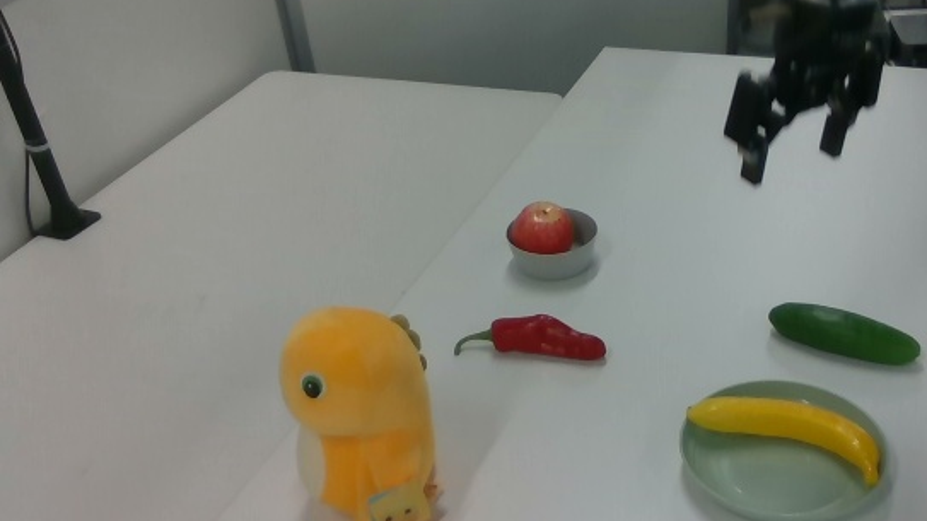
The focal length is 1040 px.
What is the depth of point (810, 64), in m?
0.828
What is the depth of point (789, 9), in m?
0.820
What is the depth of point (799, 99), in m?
0.857
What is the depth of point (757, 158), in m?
0.890
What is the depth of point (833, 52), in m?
0.819
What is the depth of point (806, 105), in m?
0.876
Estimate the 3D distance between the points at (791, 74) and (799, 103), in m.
0.028
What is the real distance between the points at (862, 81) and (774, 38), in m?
0.108
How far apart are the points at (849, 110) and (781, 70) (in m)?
0.098
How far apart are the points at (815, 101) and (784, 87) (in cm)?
4.5
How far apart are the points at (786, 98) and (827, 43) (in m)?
0.060
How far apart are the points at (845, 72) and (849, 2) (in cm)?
8.6
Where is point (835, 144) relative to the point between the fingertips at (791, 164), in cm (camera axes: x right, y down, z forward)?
4.1, -1.9, 0.4
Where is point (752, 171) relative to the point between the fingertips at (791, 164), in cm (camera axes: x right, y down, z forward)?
-4.2, 1.1, -3.5
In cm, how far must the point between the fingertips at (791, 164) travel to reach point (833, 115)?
5.7
